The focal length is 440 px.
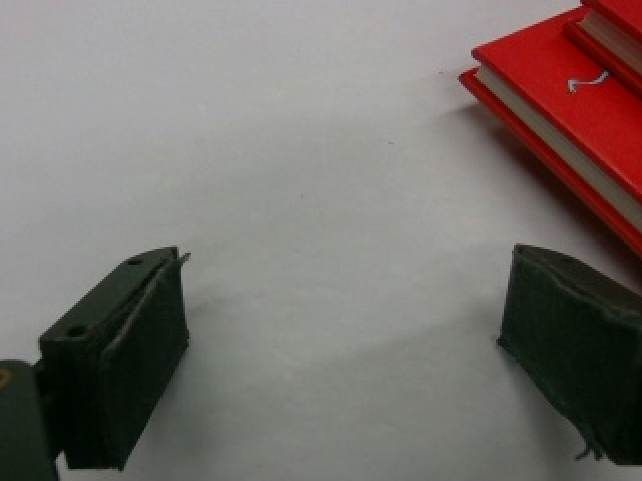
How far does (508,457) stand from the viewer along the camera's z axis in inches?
3.67

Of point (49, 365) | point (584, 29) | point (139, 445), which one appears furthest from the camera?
point (584, 29)

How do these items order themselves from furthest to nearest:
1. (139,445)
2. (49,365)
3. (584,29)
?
1. (584,29)
2. (139,445)
3. (49,365)

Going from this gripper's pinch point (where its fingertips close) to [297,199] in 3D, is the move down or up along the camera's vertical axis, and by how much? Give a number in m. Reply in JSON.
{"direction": "up", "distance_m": 0.019}

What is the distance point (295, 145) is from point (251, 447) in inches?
3.26

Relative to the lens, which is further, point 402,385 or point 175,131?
point 175,131

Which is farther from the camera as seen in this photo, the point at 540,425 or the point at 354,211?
the point at 354,211

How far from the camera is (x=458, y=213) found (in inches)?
4.77

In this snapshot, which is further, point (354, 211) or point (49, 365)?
point (354, 211)

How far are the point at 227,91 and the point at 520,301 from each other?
10.7 cm

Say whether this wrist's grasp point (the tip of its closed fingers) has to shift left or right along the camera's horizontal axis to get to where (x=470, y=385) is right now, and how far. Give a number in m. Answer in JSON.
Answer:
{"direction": "right", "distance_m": 0.027}

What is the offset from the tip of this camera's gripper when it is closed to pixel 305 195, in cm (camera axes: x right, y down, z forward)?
(-1.1, -2.0, 0.9)

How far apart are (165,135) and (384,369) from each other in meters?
0.093

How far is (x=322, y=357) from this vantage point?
0.334 feet

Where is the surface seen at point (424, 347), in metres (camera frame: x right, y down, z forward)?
(0.024, 0.025, 0.104)

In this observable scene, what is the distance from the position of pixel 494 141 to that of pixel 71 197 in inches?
4.92

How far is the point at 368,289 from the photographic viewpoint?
0.361ft

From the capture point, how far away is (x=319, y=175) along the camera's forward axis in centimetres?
12.6

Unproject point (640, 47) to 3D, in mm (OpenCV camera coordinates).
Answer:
(76, -46, 105)

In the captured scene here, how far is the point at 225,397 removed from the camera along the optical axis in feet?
0.319

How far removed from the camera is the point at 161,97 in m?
0.139

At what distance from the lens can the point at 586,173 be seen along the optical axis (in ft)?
0.350

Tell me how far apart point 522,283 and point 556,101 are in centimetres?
5.4

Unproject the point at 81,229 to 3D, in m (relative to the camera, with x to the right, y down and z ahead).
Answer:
(-0.065, -0.003, 0.116)

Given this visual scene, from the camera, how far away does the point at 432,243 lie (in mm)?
117

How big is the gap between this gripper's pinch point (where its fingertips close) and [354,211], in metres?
0.017

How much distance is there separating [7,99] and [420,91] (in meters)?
0.134
